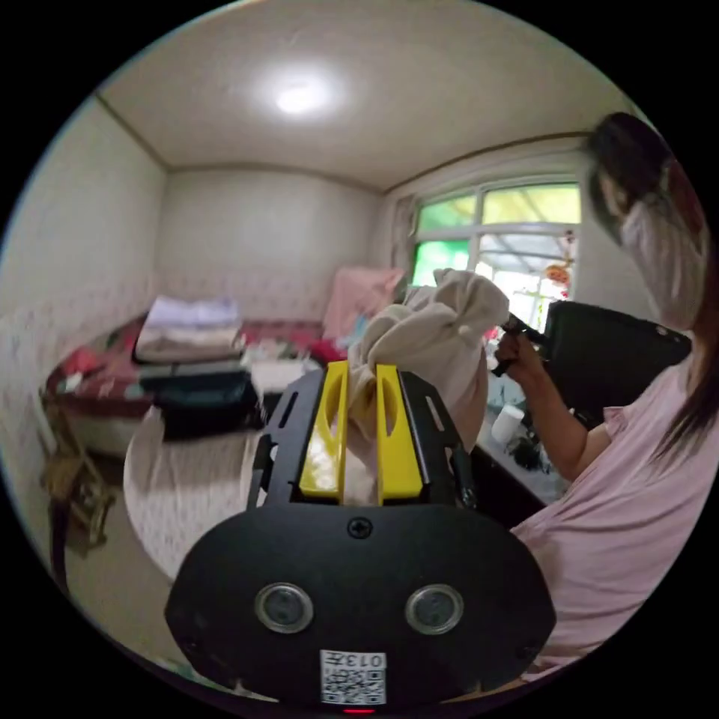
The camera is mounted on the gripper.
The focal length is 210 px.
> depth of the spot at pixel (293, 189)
2.29 m
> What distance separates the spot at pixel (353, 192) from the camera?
2.61 m
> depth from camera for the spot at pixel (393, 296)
2.43 m
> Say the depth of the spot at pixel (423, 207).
2.33 m
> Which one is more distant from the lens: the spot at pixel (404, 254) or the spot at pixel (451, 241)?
the spot at pixel (404, 254)
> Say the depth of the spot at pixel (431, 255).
2.39 m
